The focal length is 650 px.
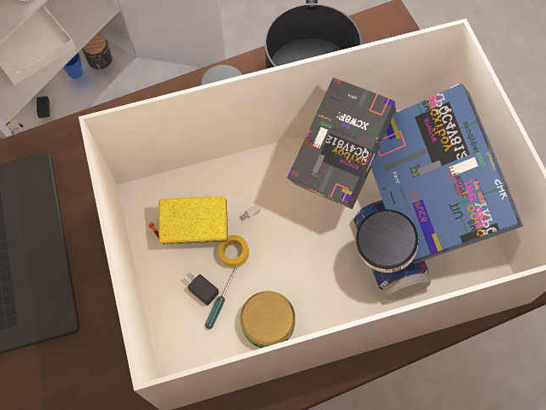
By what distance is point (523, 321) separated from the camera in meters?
1.797

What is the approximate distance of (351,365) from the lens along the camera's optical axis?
1.010 metres

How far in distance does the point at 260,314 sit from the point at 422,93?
1.605 ft

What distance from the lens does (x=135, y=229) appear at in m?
1.100

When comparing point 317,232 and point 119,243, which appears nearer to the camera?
point 119,243

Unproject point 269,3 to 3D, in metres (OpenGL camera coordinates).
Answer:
(-0.013, 0.691, -2.249)

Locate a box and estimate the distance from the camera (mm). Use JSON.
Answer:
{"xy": [444, 174], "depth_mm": 925}

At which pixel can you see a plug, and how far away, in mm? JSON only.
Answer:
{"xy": [202, 289], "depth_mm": 1034}

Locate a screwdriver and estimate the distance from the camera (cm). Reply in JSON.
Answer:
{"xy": [217, 306], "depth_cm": 103.2}

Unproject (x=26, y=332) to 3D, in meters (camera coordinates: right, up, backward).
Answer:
(-0.389, -0.201, -1.020)

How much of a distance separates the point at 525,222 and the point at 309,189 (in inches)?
12.87

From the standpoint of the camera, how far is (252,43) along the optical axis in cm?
218.0

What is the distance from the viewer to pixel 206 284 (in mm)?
1038

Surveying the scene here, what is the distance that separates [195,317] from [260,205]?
0.220 m

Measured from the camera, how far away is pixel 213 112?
1020mm

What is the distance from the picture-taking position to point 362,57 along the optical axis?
1006 mm

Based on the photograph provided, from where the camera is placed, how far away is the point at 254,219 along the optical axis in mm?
1107

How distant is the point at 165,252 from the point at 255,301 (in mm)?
182

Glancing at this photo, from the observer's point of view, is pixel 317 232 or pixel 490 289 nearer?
pixel 490 289
